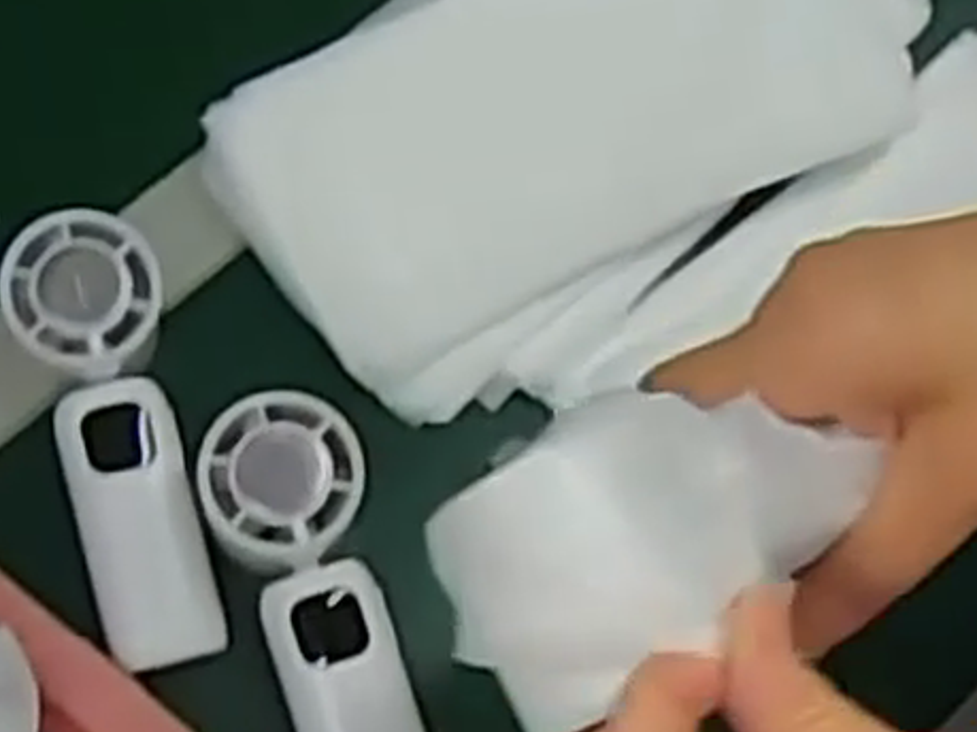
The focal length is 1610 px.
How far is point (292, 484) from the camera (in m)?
0.517
